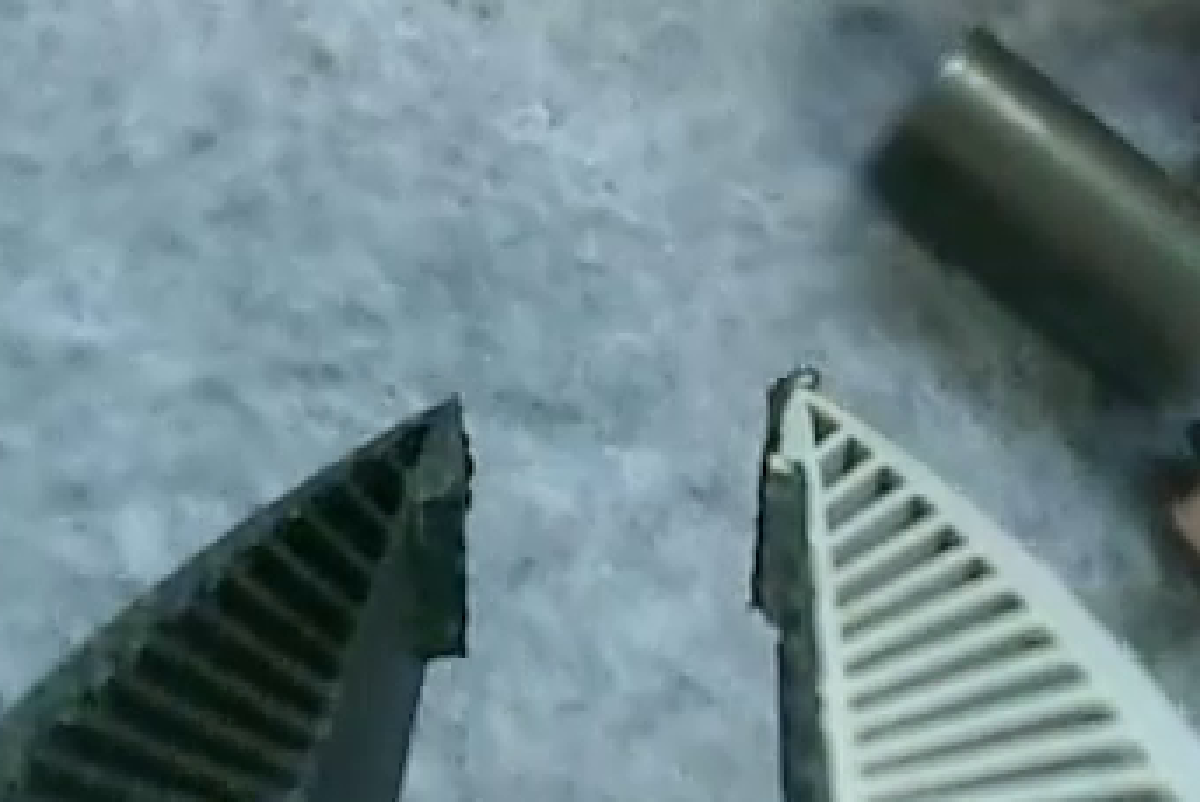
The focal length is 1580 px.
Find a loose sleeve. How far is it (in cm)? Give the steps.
Position in the image: (1072, 211)
Edges: (1010, 311), (1128, 146)
Size in pixels = √((1128 − 1010)² + (311 − 146)²) = 203 px
Physical size ≈ 1.8 cm
Depth = focal length × physical size ÷ size in pixels = 1580 × 1.8 ÷ 203 = 14.0 cm
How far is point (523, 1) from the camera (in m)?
0.154
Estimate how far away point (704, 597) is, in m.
0.143
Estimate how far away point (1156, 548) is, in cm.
14.4
